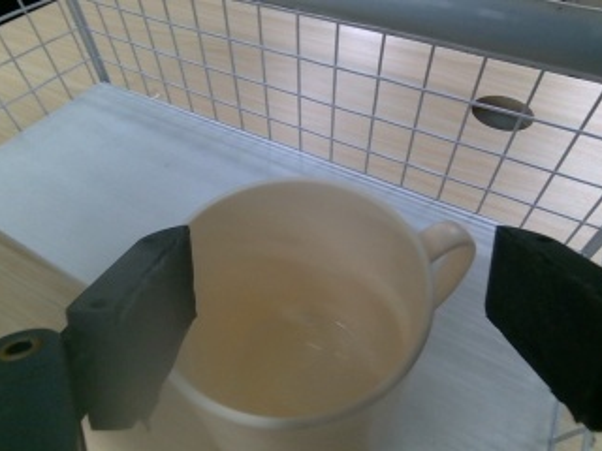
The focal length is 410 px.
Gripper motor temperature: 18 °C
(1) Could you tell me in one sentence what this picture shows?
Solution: A cream-coloured mug stands between the dark fingers of a gripper, with a pale flat surface and a wire grid behind it.
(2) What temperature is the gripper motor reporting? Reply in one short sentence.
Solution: The gripper motor is reporting 18 °C.
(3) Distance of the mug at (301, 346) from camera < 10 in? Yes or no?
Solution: yes
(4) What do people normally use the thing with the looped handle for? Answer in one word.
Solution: Drinking
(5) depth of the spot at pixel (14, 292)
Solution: 9.6 in
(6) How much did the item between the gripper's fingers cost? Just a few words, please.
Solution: Can't tell from the photo.
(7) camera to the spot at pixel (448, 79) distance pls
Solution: 14.8 in
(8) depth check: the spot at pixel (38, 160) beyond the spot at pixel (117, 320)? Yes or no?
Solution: yes
